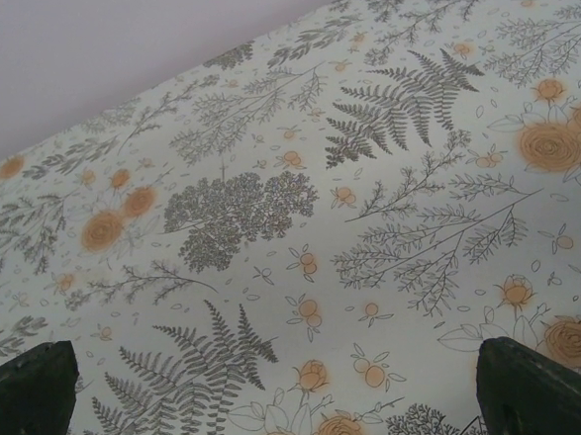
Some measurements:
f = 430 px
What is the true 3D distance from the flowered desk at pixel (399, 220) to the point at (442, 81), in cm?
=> approx 14 cm
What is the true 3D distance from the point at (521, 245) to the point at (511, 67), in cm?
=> approx 16 cm
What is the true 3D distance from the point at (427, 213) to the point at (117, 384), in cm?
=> approx 25 cm
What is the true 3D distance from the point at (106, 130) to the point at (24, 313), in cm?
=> approx 19 cm
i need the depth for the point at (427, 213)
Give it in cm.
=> Around 31 cm.
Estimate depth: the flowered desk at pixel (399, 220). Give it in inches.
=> Approximately 12 in.
